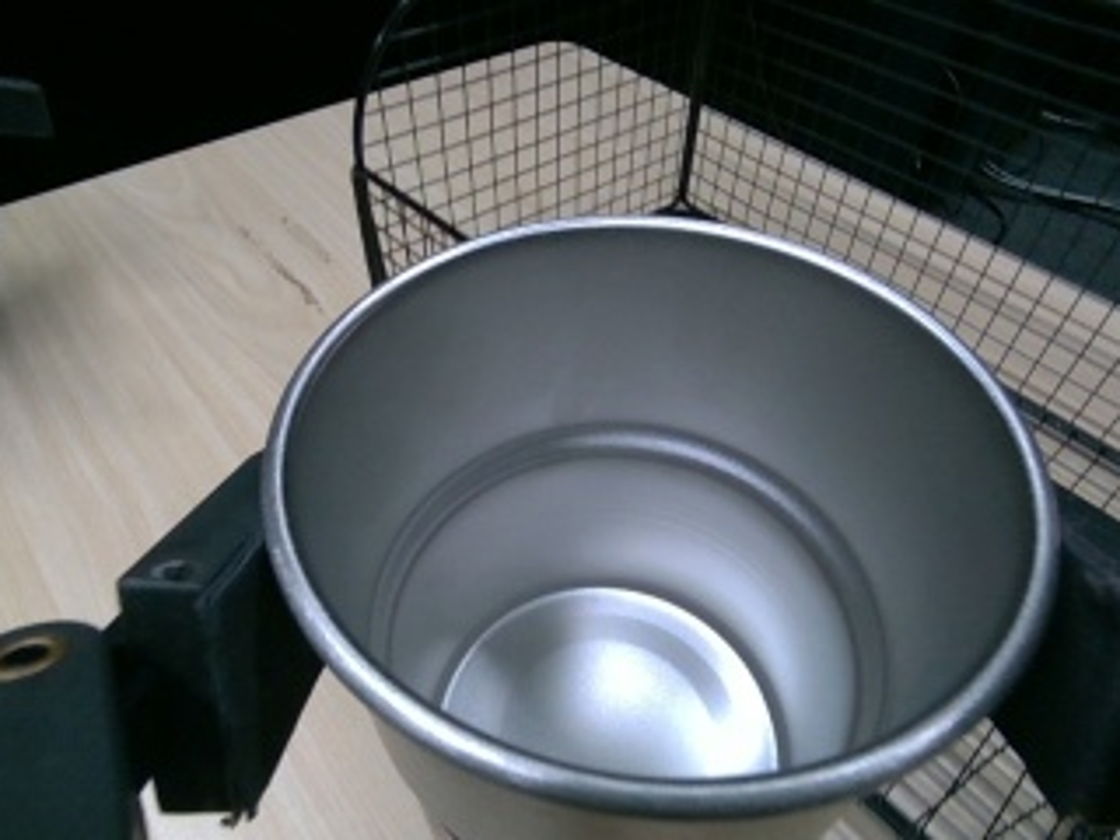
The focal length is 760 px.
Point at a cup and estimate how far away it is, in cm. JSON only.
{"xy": [652, 579], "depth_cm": 12.5}
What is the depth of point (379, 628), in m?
0.092
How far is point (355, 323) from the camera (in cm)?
7.9
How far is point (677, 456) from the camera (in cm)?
11.3
